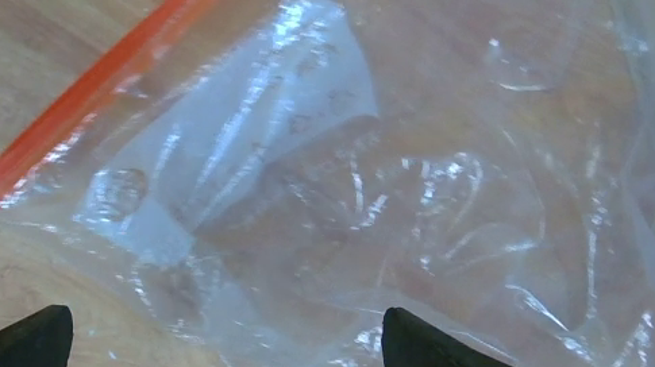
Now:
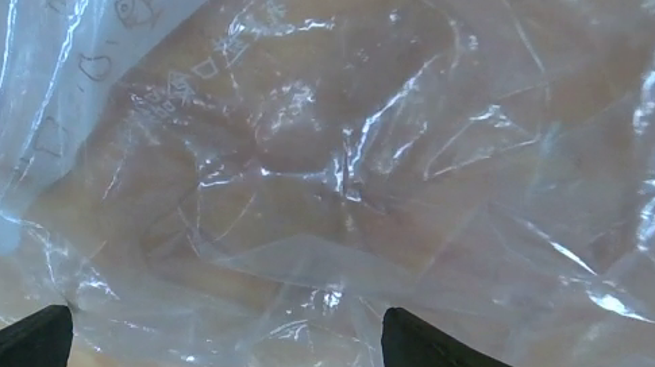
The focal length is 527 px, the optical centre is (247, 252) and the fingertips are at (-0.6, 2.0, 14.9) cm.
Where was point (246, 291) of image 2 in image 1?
[326, 323]
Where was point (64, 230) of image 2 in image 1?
[203, 257]
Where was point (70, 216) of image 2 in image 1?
[209, 249]
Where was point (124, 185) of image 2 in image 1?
[255, 234]
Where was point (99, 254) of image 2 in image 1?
[225, 279]
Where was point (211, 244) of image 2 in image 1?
[307, 286]
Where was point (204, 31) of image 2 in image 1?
[330, 144]
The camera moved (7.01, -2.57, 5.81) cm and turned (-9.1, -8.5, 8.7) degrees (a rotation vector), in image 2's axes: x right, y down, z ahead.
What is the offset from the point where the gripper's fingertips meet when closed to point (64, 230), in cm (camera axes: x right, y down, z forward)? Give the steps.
Match in image 1: (203, 257)
Lens distortion: small
With the camera's turn undone = (203, 257) rotated by (9.1, 8.5, -8.7) degrees = (276, 174)
Shift in x = 276 - 64 = 212 px
Pixels from centre = 276 - 247 = 29 px
Depth = (focal length × move right - pixels from centre × move ahead) / shift = (527 × 7.01 - 29 × 5.81) / 212 = (3694.27 - 168.49) / 212 = 3525.78 / 212 = 16.6 cm
Right of the camera = (x - centre x) × depth / focal length = (64 - 247) × 16.6 / 527 = -5.8 cm
Down from the camera = (y - centre y) × depth / focal length = (230 - 252) × 16.6 / 527 = -0.7 cm
From the fingertips = (right, down, depth) - fingertips = (-5.8, -0.7, 16.6) - (-0.6, 2.0, 14.9) = (-5.2, -2.7, 1.7) cm
Would the fingertips close on that exact spot? no
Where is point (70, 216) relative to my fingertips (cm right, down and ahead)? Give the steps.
Match in image 1: (209, 249)
Lens distortion: small
With the camera's turn undone = (209, 249) rotated by (9.1, 8.5, -8.7) degrees = (281, 165)
Shift in x = 281 - 70 = 211 px
Pixels from centre = 281 - 247 = 34 px
Depth = (focal length × move right - pixels from centre × move ahead) / shift = (527 × 7.01 - 34 × 5.81) / 211 = (3694.27 - 197.54) / 211 = 3496.73 / 211 = 16.6 cm
Right of the camera = (x - centre x) × depth / focal length = (70 - 247) × 16.6 / 527 = -5.6 cm
Down from the camera = (y - centre y) × depth / focal length = (216 - 252) × 16.6 / 527 = -1.1 cm
From the fingertips = (right, down, depth) - fingertips = (-5.6, -1.1, 16.6) - (-0.6, 2.0, 14.9) = (-5.0, -3.1, 1.7) cm
Would the fingertips close on that exact spot? no
